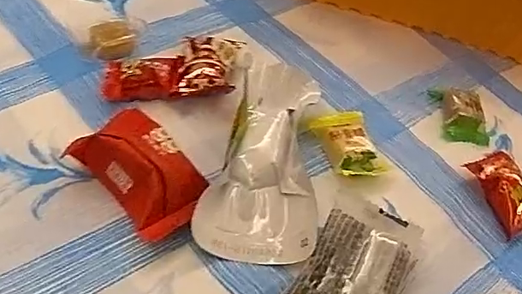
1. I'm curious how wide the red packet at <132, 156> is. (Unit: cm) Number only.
3.4
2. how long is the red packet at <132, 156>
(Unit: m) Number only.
0.054
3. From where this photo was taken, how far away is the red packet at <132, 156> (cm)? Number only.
26.5
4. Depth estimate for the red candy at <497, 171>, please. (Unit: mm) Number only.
299
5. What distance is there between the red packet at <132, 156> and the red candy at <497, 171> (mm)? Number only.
188
